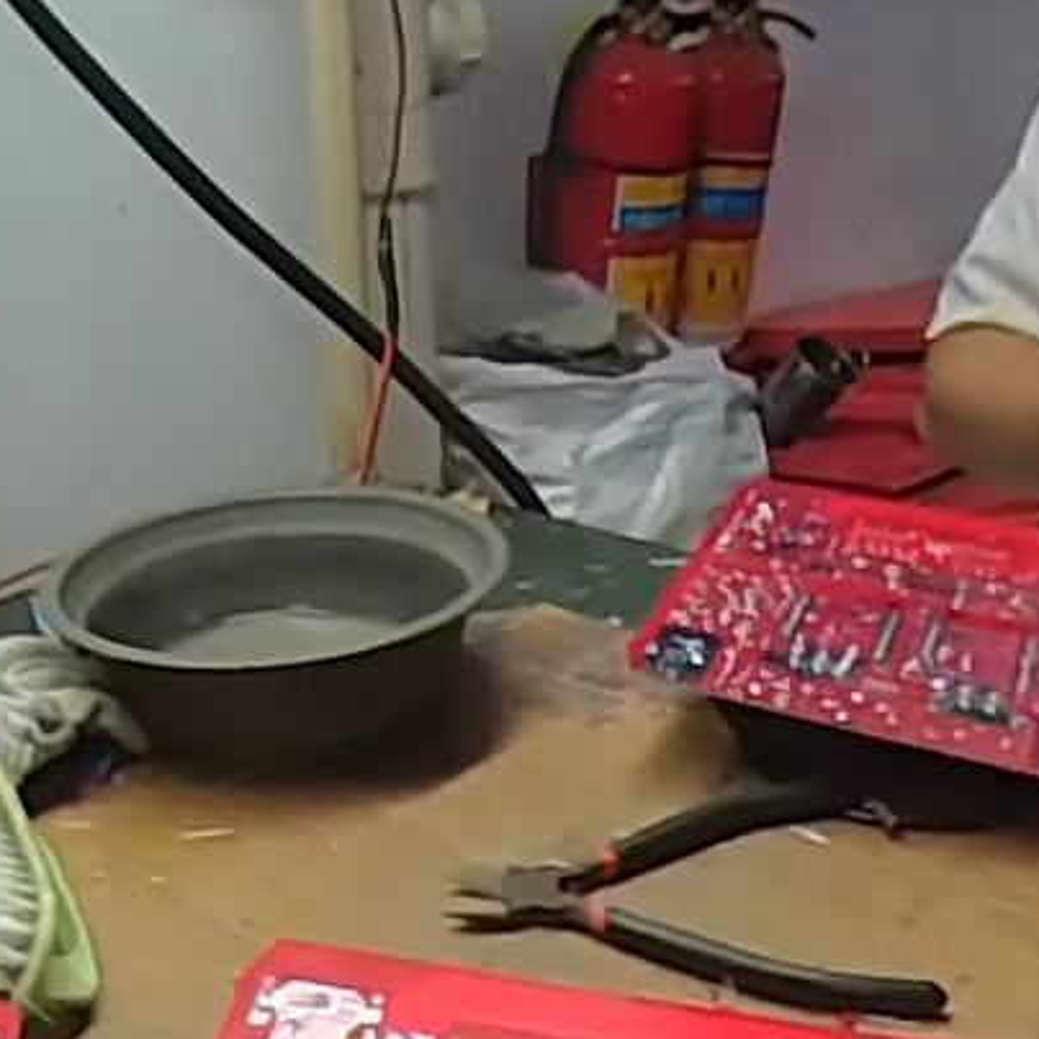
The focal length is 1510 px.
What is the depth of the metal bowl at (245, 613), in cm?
66.1
